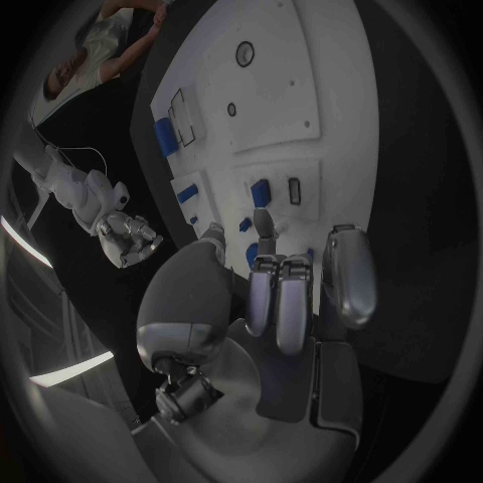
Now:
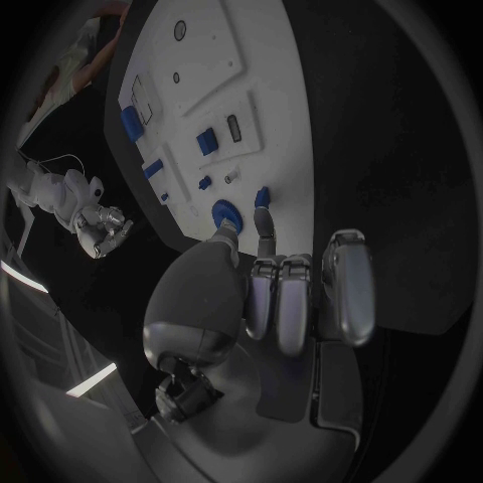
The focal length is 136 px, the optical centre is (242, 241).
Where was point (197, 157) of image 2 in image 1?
[242, 200]
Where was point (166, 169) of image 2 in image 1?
[201, 196]
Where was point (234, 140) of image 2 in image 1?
[292, 202]
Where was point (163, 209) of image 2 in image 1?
[187, 228]
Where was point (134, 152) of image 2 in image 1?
[164, 166]
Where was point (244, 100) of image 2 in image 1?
[312, 168]
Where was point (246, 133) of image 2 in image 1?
[307, 200]
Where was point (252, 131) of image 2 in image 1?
[313, 201]
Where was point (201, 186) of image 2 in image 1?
[242, 228]
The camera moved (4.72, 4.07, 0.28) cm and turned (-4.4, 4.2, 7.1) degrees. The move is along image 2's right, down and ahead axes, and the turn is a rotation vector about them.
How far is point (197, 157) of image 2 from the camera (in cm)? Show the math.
Same point in image 1: (242, 200)
Lens distortion: too large to triangulate
Depth by eye ≈ 18.1 cm
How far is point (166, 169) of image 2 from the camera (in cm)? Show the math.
Same point in image 1: (201, 196)
Lens distortion: too large to triangulate
Depth by eye ≈ 23.1 cm
